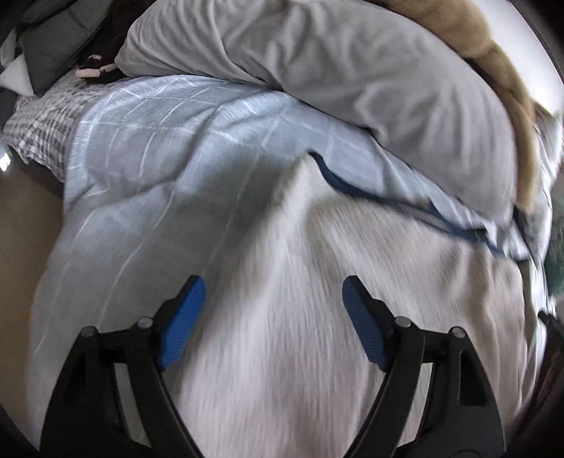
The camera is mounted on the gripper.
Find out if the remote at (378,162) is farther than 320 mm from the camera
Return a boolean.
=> I can't see the remote here.
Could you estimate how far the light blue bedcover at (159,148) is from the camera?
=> That's 228 mm.
